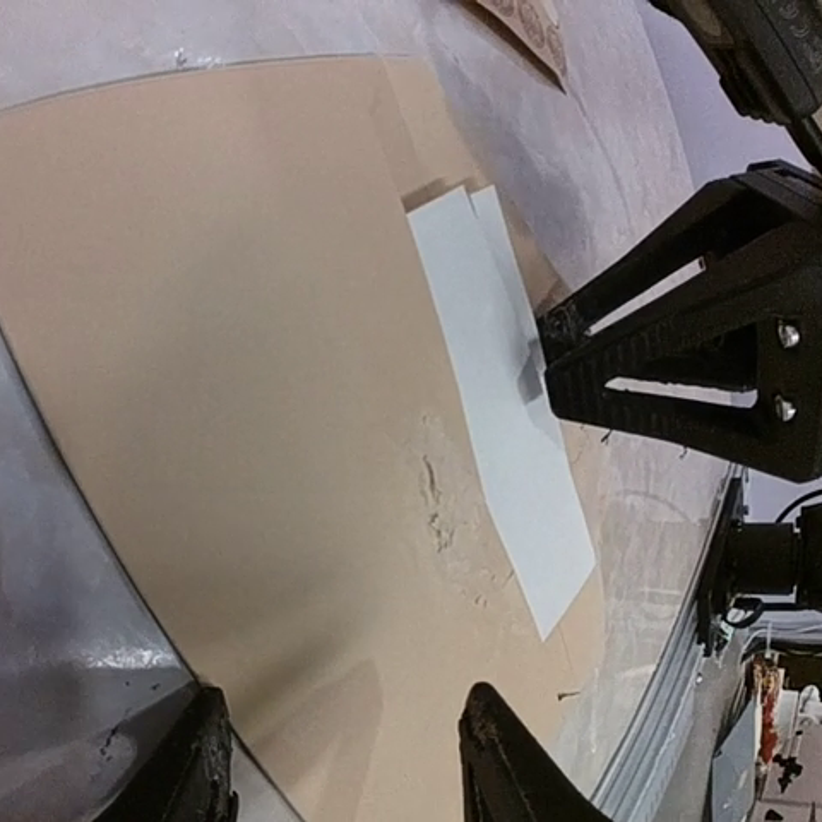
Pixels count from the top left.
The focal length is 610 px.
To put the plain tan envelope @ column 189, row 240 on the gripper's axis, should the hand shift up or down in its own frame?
up

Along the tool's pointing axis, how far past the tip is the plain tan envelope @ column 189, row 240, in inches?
1.5 in

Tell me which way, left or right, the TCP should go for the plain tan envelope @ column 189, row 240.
left

